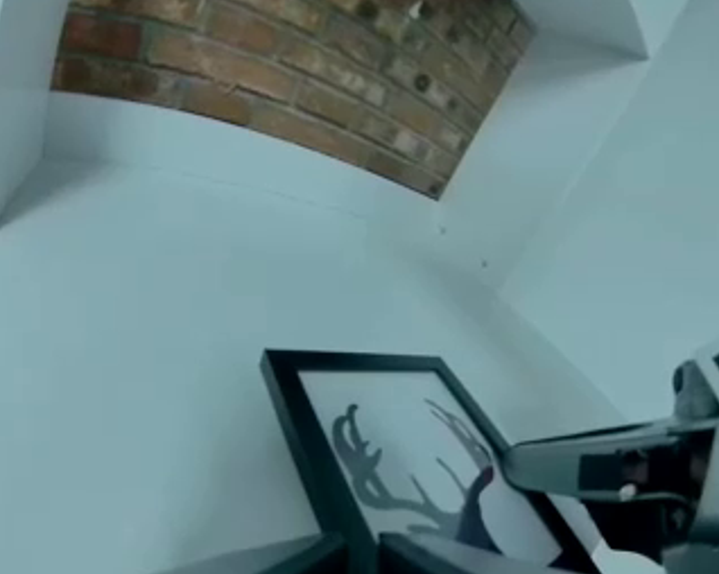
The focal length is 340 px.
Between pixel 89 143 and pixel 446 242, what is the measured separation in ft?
2.084

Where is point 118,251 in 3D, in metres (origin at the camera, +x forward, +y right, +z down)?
(0.238, -0.184, -0.034)

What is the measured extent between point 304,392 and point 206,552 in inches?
3.85

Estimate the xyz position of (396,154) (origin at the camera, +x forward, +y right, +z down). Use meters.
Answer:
(0.731, 0.077, -0.285)

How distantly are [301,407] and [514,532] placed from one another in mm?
138

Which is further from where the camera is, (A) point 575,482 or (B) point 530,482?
(B) point 530,482

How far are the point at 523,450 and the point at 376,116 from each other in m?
0.648

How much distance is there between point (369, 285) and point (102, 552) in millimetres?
328

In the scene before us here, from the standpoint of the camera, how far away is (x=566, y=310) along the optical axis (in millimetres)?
528

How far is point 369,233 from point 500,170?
301mm

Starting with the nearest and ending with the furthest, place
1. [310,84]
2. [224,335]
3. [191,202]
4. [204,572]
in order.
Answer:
[204,572], [224,335], [191,202], [310,84]

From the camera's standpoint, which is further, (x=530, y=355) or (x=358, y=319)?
(x=530, y=355)

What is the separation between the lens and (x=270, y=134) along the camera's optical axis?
1.877ft

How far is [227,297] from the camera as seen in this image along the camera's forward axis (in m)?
0.247

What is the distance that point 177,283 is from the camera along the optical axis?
23.5cm

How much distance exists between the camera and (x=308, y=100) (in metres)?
0.574

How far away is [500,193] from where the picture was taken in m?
0.639

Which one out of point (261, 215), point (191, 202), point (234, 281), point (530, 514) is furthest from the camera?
point (261, 215)

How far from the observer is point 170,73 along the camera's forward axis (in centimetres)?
44.2

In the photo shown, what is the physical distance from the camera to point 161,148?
1.385 feet

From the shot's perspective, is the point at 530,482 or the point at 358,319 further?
the point at 358,319

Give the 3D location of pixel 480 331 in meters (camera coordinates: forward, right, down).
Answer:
(0.414, 0.153, 0.052)

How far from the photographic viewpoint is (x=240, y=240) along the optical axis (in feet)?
1.114
